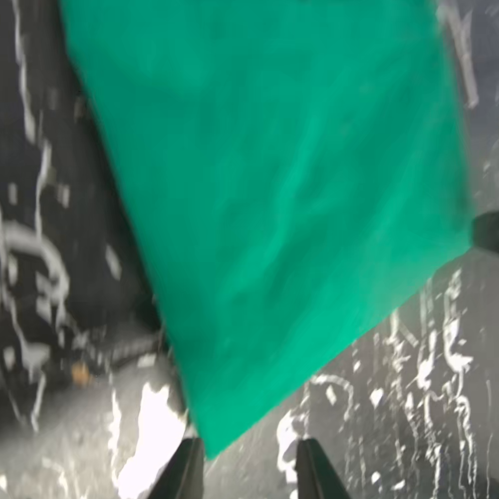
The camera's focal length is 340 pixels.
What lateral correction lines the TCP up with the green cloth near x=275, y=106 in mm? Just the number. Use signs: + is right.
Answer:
+9
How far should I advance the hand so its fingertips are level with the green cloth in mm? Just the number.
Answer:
91
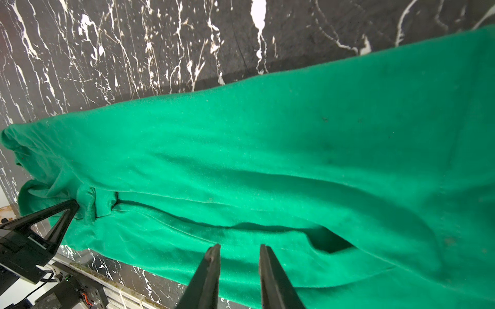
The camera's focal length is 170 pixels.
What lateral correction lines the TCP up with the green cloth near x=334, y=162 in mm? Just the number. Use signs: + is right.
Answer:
+67
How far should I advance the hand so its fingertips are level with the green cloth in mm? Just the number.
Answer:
48
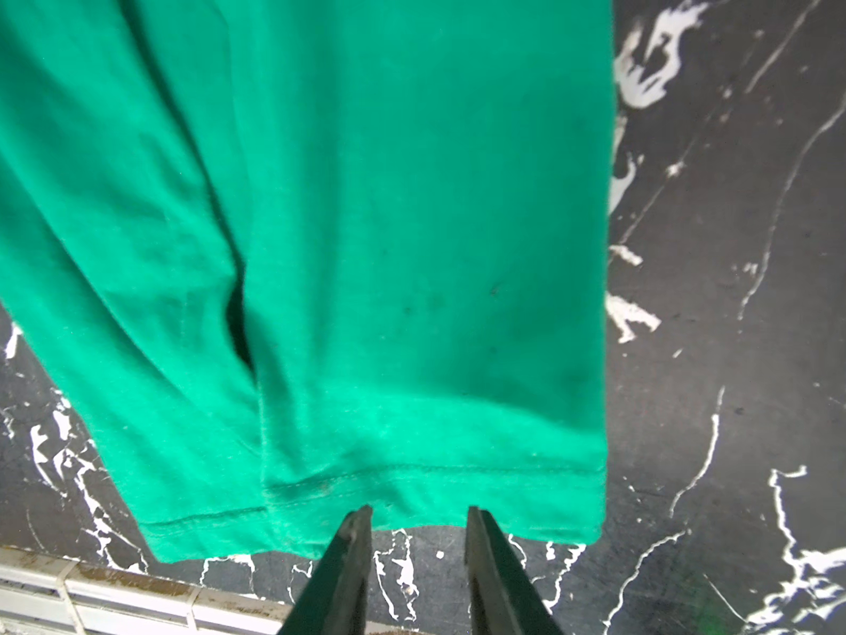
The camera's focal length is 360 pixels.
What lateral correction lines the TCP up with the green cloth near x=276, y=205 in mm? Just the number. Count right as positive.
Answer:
-42
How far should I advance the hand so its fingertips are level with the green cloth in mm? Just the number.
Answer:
45
